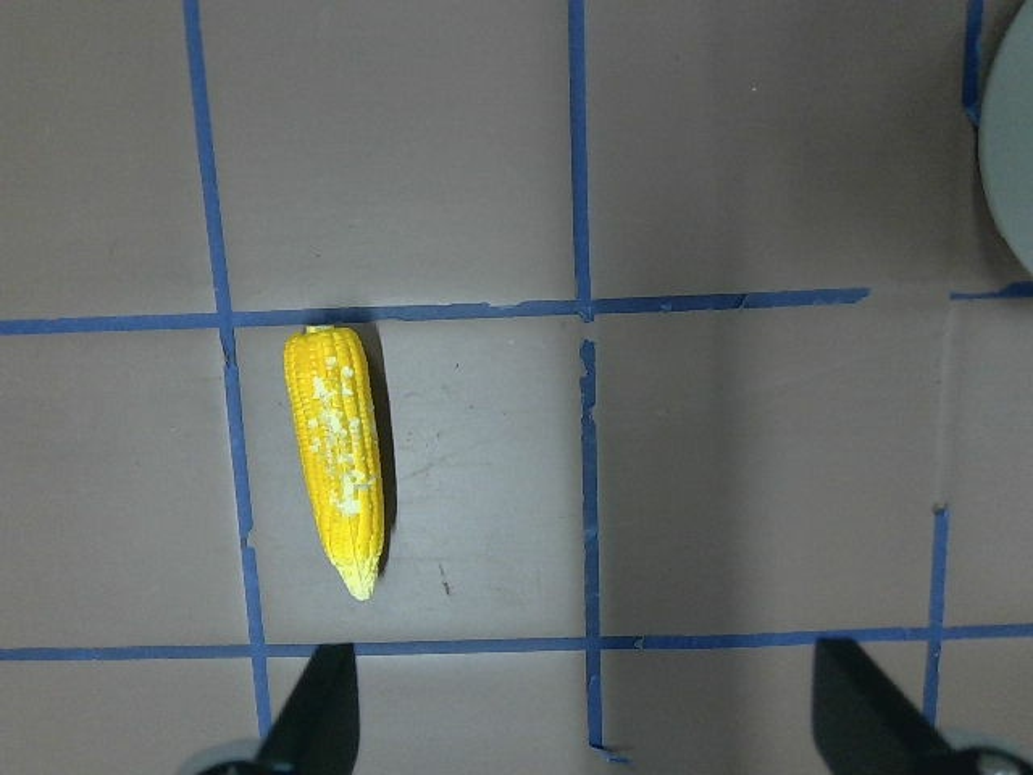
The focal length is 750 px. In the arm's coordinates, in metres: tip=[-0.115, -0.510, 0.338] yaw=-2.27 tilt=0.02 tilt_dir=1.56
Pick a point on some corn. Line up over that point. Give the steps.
Corn: at (325, 359)
Going straight down, the gripper lands at: (550, 412)
Offset right in the picture: about -0.136 m
Offset up in the picture: about 0.044 m
Picture right, in the arm's axes = (cos(yaw), sin(yaw)) = (cos(-2.27), sin(-2.27)) = (-0.644, -0.765)
Picture up, in the arm's axes = (-sin(yaw), cos(yaw)) = (0.765, -0.644)
Move = offset right * picture right + offset up * picture up = -0.136 * (-0.644, -0.765) + 0.044 * (0.765, -0.644) = (0.121, 0.076) m
Goal = tip + move = (-0.115, -0.510) + (0.121, 0.076) = (0.006, -0.434) m
Distance to move = sqrt(0.121^2 + 0.076^2) = 0.143 m
Already lined up (within 0.02 m)? 0.143 >= 0.02, so no
